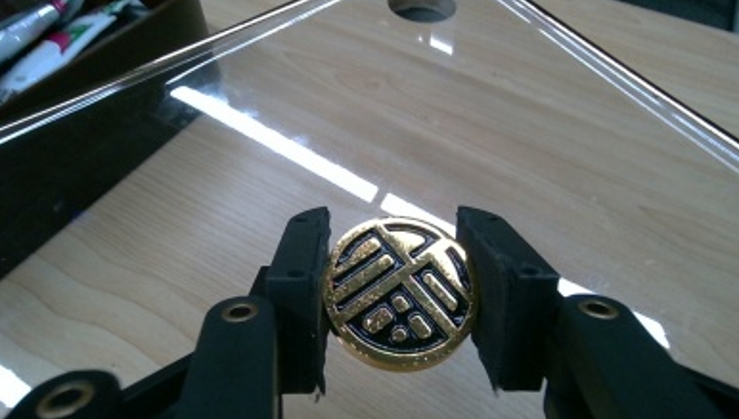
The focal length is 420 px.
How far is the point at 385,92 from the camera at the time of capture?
0.814 feet

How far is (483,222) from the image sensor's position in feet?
0.298

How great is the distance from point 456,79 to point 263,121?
12.0cm

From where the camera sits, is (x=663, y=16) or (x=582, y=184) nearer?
(x=582, y=184)

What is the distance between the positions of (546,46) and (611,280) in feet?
0.552

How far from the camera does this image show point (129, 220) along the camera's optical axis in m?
0.191

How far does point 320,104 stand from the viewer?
9.46 inches

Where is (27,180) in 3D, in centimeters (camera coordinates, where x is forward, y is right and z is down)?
(16.2, -13.7, -1.2)

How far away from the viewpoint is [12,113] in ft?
0.481

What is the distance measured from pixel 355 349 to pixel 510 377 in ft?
0.092

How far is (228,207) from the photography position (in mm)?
198

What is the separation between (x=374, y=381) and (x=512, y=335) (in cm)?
9.8

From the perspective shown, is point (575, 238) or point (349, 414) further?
point (575, 238)

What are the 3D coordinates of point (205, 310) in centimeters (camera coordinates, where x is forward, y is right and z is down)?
(16.9, -6.7, 4.2)

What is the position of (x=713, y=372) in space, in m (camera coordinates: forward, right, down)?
(0.166, 0.134, 0.064)

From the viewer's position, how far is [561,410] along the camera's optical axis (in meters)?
0.066

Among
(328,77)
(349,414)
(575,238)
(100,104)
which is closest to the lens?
(349,414)

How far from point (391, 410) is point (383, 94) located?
17.1cm

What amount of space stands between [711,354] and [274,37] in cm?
28.5

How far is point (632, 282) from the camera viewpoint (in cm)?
18.6

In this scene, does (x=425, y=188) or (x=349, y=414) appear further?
(x=425, y=188)

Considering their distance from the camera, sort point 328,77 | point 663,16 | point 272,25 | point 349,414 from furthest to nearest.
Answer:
point 663,16, point 272,25, point 328,77, point 349,414

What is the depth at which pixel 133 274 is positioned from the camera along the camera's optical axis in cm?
17.6
